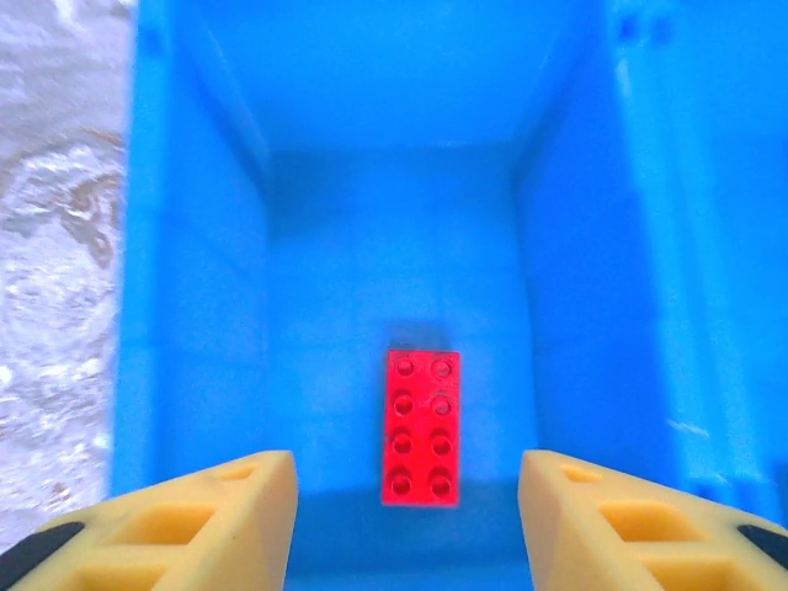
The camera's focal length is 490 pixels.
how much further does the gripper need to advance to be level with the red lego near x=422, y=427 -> 0.090m
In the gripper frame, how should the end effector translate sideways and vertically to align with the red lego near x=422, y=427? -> right: 0.007m, then down: 0.065m
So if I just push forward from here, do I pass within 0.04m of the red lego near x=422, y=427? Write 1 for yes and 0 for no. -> 0
